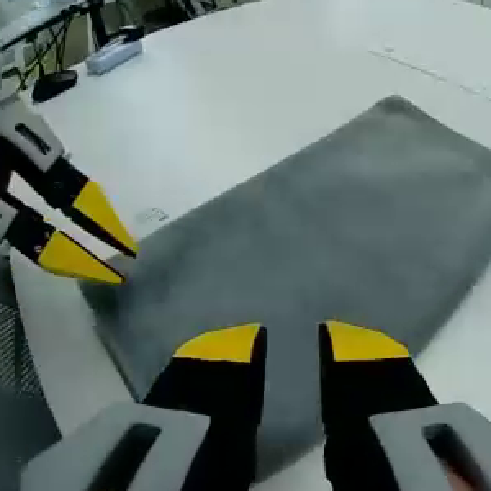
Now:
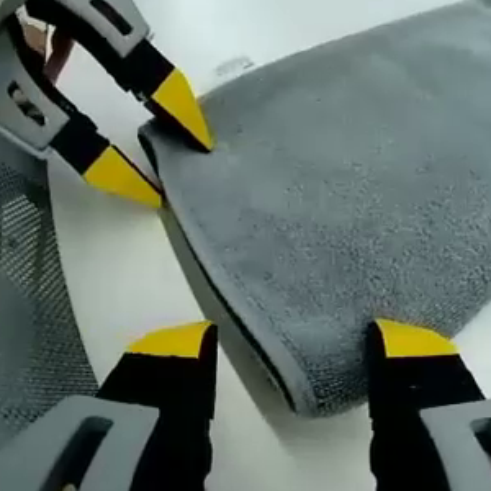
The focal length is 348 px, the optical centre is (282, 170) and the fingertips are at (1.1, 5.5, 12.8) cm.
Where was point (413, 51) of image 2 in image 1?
[311, 184]
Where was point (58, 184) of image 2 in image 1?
[21, 287]
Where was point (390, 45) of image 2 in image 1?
[289, 182]
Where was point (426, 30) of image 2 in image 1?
[325, 157]
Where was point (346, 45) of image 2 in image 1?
[248, 189]
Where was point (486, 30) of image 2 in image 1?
[387, 142]
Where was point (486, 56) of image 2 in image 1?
[385, 172]
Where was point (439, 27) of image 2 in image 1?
[339, 150]
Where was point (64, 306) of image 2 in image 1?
[43, 408]
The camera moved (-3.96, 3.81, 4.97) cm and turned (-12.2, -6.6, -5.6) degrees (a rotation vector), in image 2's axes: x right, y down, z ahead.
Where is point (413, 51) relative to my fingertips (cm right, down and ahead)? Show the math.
In image 1: (311, 184)
Lens distortion: too large to triangulate
Depth by eye ≈ 22.1 cm
Right of the camera ≈ 9.2 cm
Down from the camera ≈ -8.4 cm
Offset = (right, down, depth) − fingertips = (9.2, -8.4, 22.1) − (1.1, 5.5, 12.8) = (8.1, -13.9, 9.3) cm
Would closing now pinch that exact spot? no
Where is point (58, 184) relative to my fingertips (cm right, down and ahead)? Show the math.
In image 1: (21, 287)
Lens distortion: too large to triangulate
Depth by eye ≈ 19.4 cm
Right of the camera ≈ -14.8 cm
Down from the camera ≈ 0.9 cm
Offset = (right, down, depth) − fingertips = (-14.8, 0.9, 19.4) − (1.1, 5.5, 12.8) = (-15.9, -4.6, 6.6) cm
Would closing now pinch that exact spot? no
